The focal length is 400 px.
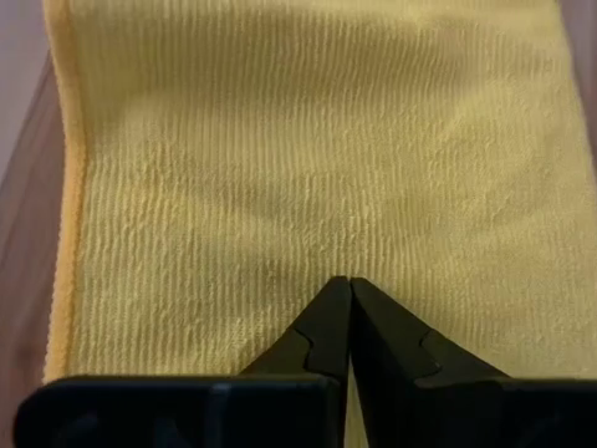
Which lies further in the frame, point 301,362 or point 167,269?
point 167,269

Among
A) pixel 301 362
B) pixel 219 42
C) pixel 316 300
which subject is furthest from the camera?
pixel 219 42

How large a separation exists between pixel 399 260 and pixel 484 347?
3.4 centimetres

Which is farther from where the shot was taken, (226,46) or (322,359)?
(226,46)

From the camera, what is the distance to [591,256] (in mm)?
121

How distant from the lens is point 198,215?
104 millimetres

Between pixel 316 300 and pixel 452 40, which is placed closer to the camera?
pixel 316 300

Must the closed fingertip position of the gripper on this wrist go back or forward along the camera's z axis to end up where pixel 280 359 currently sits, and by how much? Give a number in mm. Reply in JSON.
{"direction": "back", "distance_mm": 46}

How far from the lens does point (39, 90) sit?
0.113 m

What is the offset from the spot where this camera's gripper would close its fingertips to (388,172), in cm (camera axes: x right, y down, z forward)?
(1.0, -3.5, 0.7)

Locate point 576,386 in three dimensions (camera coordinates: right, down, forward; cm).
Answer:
(2.5, 1.4, 3.4)

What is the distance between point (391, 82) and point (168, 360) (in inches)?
3.88

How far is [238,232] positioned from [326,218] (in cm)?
2.4

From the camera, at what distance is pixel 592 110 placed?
142 mm

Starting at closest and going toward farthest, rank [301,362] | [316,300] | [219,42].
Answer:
[301,362] < [316,300] < [219,42]

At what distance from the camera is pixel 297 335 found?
71 mm

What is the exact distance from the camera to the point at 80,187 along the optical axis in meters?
0.103

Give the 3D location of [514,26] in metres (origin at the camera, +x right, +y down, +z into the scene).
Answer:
(0.073, -0.067, 0.133)

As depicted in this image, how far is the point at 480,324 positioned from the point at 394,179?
48 mm

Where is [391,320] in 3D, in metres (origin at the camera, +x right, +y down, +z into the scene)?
(0.018, 0.019, 0.076)

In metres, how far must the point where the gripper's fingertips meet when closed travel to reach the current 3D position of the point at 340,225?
0.020

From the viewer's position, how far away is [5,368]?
0.326ft

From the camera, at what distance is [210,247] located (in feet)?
0.338

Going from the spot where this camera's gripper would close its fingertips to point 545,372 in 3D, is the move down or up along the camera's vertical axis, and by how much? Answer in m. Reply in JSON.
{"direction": "down", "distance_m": 0.023}

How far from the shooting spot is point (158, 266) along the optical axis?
10.1 cm

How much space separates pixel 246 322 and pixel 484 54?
112 millimetres

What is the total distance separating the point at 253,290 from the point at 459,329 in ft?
0.191
